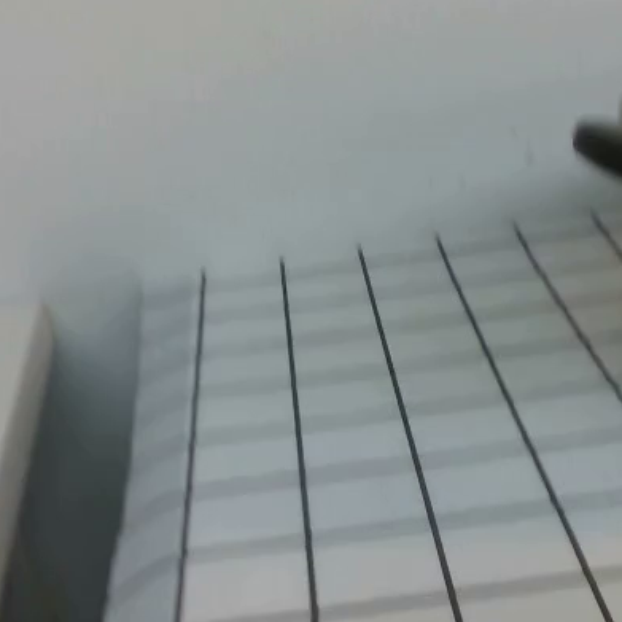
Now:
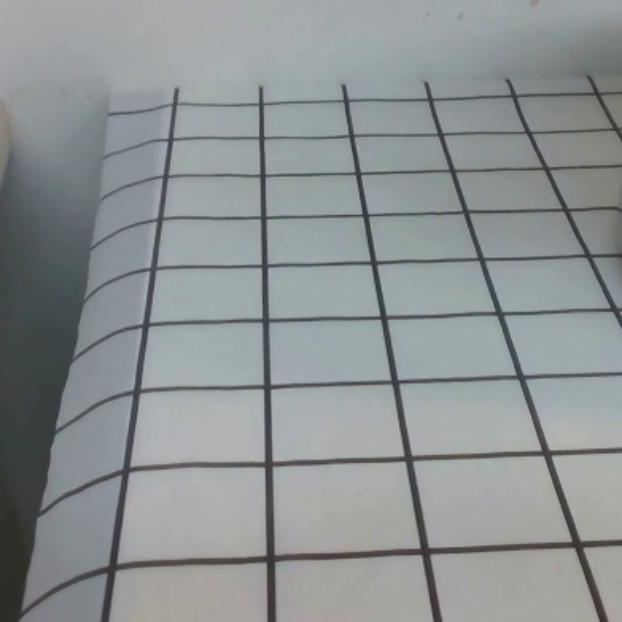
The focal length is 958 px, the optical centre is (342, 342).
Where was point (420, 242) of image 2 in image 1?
[443, 395]
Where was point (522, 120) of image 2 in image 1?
[533, 262]
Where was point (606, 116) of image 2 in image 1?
[614, 251]
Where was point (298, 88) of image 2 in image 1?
[312, 258]
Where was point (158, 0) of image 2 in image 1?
[174, 198]
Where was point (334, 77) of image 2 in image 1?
[350, 241]
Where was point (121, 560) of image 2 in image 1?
out of view
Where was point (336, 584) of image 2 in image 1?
out of view
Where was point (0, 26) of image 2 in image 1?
[32, 239]
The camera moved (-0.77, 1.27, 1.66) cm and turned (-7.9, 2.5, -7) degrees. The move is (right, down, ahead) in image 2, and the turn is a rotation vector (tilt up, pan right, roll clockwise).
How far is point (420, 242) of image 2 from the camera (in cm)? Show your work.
In image 1: (443, 395)
Lens distortion: small
Corrected for the turn = (443, 395) rotated by (7.9, -2.5, 7) degrees = (402, 272)
Parallax in y = 272 - 242 = 30 px
Pixels from centre = 272 - 342 = -70 px
Depth = (focal length * move down - pixels from centre * move ahead) / parallax = (958 * 1.27 - (-70) * 1.66) / 30 = (1216.66 - (-116.2)) / 30 = 1332.86 / 30 = 44.4 cm
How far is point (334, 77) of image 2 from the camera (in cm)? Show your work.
In image 1: (350, 241)
Lens distortion: small
Corrected for the turn = (350, 241) rotated by (7.9, -2.5, 7) degrees = (329, 104)
Parallax in y = 104 - 77 = 27 px
Pixels from centre = 104 - 342 = -238 px
Depth = (focal length * move down - pixels from centre * move ahead) / parallax = (958 * 1.27 - (-238) * 1.66) / 27 = (1216.66 - (-395.08)) / 27 = 1611.74 / 27 = 59.7 cm
